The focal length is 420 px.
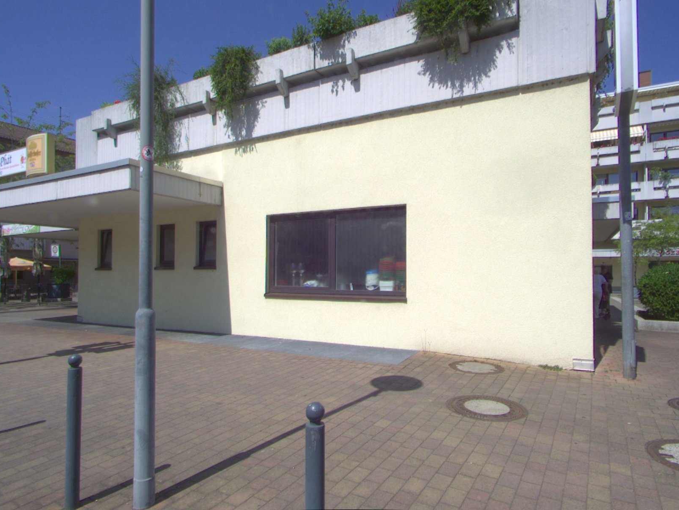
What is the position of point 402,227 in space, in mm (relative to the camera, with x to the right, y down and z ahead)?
(1057, -441, 7000)

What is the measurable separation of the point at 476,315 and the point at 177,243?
6.73 m

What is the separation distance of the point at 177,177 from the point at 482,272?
224 inches

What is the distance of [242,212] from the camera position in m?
8.63

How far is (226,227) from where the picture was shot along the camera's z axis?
887 centimetres

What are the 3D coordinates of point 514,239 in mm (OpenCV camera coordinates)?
(2570, -214, 6056)

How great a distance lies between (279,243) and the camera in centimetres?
843

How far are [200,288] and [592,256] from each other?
7427 millimetres

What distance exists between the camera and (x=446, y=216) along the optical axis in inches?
259

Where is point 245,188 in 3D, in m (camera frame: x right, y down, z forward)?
(-1.94, -1.31, 8.65)

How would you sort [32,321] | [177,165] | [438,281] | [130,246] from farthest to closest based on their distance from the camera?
[32,321] → [130,246] → [177,165] → [438,281]

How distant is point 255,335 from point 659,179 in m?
33.1

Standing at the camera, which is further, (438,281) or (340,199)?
(340,199)

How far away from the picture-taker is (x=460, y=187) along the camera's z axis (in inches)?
254

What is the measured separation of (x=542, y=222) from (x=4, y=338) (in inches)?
396

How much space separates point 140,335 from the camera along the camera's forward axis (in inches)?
343

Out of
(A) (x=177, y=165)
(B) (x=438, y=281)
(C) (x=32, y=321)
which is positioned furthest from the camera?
(C) (x=32, y=321)

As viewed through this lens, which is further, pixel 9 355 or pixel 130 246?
pixel 130 246

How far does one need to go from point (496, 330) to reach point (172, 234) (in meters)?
7.42

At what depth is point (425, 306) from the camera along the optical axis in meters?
6.65

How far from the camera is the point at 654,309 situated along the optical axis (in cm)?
1014

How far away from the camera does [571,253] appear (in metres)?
5.67
